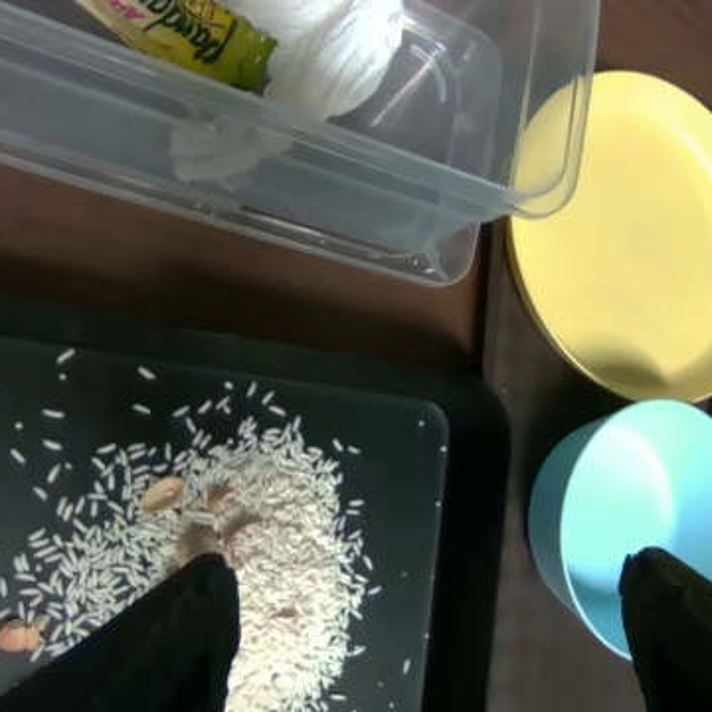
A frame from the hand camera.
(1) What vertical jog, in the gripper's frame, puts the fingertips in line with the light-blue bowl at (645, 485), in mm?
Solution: down: 135 mm
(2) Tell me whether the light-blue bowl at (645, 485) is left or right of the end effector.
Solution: right
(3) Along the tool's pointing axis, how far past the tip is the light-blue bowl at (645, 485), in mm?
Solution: roughly 201 mm
